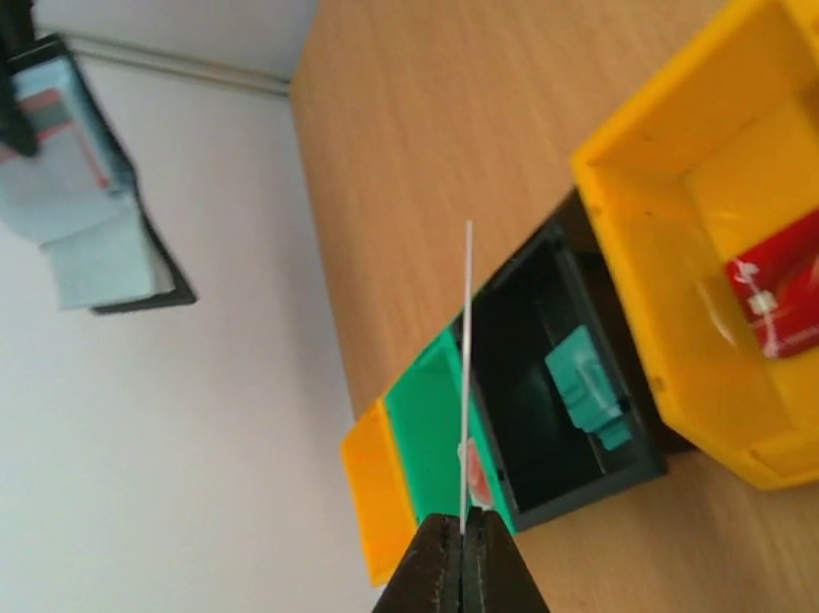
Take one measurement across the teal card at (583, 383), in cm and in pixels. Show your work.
True size ~ 7.6 cm
Endpoints: (564, 342), (613, 448)
Size in the image = sqrt((613 - 564)**2 + (448 - 342)**2) = 117 px
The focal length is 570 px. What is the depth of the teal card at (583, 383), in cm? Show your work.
Depth = focal length * true size / size in the image = 570 * 7.6 / 117 = 37.0 cm
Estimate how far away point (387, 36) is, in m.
0.61
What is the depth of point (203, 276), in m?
0.74
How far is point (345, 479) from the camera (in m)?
0.72
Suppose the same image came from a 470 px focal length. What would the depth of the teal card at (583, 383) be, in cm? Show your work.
Depth = focal length * true size / size in the image = 470 * 7.6 / 117 = 30.5 cm
